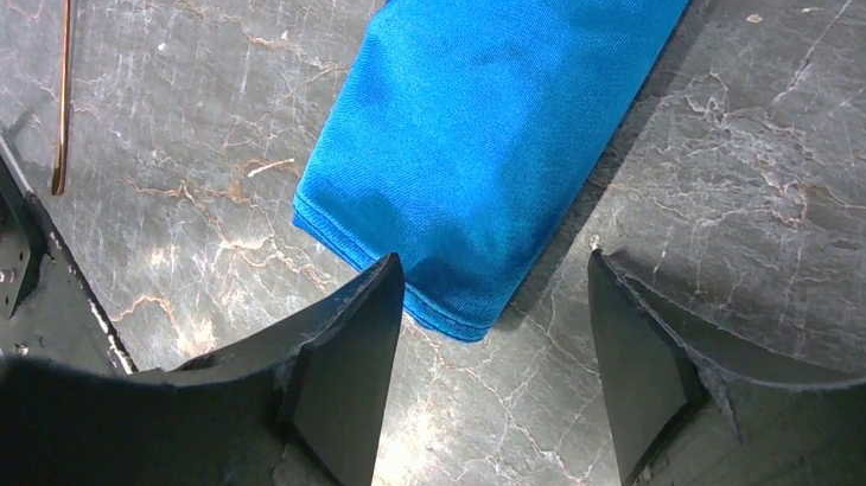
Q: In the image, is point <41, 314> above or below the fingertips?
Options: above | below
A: below
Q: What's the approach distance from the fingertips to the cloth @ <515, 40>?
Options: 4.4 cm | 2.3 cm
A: 4.4 cm
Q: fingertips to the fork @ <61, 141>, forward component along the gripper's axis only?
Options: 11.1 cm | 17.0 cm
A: 17.0 cm
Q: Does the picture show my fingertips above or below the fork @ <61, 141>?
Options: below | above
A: below
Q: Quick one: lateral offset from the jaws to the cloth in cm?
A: 0.6 cm to the right
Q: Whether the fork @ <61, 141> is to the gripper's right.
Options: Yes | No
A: No
